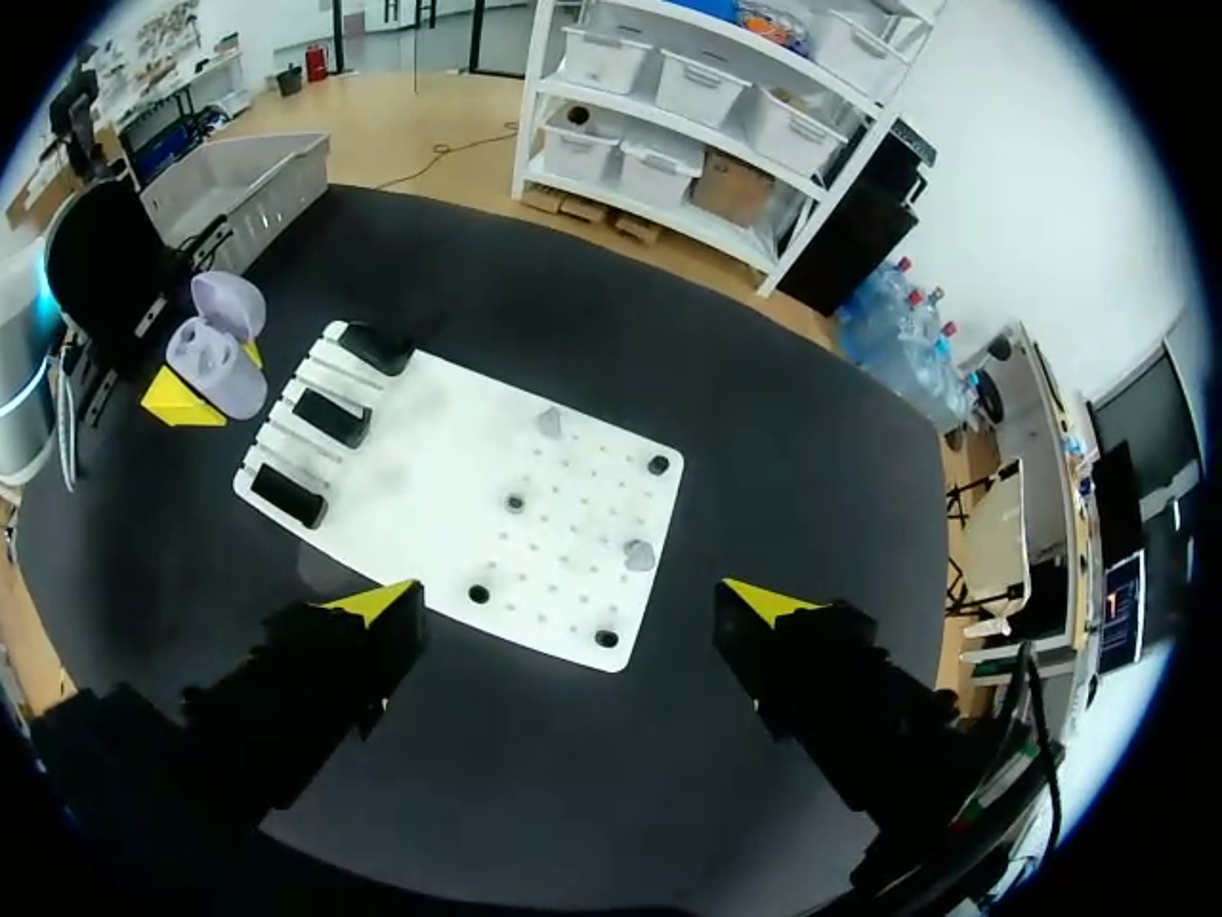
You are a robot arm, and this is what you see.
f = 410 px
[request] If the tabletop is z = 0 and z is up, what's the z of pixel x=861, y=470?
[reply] 0.000 m.
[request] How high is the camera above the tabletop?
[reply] 0.255 m.
